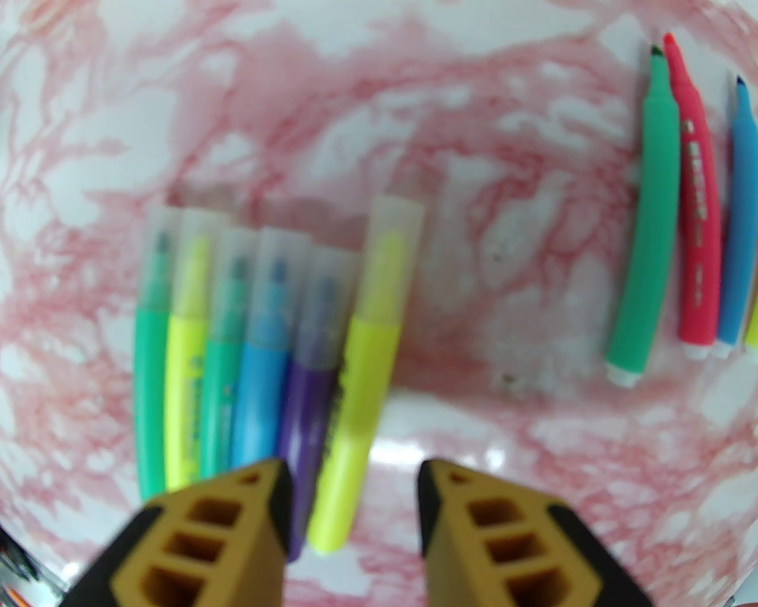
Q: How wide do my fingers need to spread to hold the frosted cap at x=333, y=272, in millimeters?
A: roughly 14 mm
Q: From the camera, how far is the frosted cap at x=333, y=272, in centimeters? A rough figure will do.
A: roughly 12 cm
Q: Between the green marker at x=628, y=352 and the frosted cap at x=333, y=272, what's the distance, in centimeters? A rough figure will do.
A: roughly 10 cm
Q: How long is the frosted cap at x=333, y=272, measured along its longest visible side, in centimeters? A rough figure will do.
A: roughly 4 cm
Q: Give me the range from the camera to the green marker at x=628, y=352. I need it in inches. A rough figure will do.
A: roughly 4 in
